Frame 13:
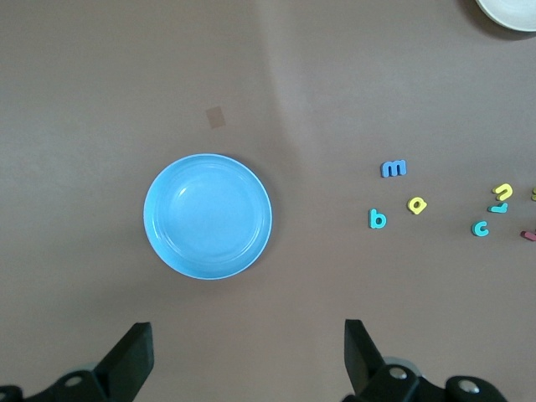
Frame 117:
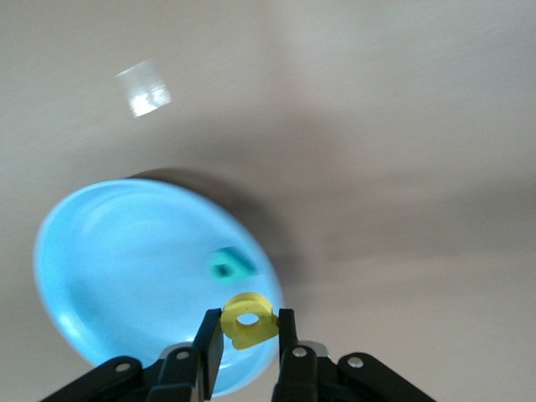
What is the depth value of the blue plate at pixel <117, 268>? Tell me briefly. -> Roughly 10.5 in.
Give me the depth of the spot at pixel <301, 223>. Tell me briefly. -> Estimated at 9.0 in.
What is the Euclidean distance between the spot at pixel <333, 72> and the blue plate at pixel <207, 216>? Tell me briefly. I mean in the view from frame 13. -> roughly 11.6 in
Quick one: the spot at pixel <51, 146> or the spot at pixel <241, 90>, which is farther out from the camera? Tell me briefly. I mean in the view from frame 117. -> The spot at pixel <51, 146>, it's more distant.
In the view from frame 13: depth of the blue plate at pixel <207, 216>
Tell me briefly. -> Maybe 20.4 in.
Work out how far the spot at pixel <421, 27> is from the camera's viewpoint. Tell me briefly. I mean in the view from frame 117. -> Looks like 7.0 in.
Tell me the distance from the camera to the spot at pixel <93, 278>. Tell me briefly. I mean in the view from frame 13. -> The camera is 21.1 in from the spot at pixel <93, 278>.
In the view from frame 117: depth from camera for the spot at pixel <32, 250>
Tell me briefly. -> It's about 11.2 in away.
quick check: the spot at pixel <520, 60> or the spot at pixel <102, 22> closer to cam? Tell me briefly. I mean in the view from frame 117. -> The spot at pixel <520, 60>.
